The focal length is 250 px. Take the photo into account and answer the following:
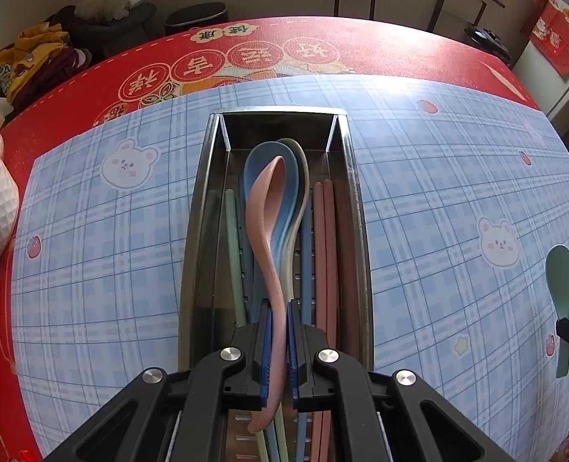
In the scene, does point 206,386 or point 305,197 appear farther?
point 305,197

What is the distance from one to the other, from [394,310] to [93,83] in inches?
18.67

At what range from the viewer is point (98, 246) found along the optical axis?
16.5 cm

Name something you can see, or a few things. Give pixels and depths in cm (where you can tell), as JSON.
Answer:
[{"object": "blue spoon", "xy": [257, 165]}, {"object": "metal tray", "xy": [356, 198], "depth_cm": 14.0}, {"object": "pink spoon", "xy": [270, 231], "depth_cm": 13.3}]

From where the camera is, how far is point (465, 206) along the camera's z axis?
0.189 meters

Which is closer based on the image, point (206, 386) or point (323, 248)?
point (206, 386)

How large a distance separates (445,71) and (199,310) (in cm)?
45.2

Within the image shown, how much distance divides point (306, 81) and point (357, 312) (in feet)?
0.768

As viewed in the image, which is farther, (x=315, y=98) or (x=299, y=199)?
(x=315, y=98)

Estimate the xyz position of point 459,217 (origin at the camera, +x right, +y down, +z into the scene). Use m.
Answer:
(0.154, -0.013, 0.184)

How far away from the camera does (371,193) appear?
18.8 centimetres

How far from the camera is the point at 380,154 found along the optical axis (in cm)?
20.4

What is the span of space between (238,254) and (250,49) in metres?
0.271

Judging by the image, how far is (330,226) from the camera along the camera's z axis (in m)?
0.170

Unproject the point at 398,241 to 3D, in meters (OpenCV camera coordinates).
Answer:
(0.085, 0.007, 0.174)

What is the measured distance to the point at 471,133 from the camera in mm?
228

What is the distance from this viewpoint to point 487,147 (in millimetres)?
223

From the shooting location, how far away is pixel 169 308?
0.152 metres
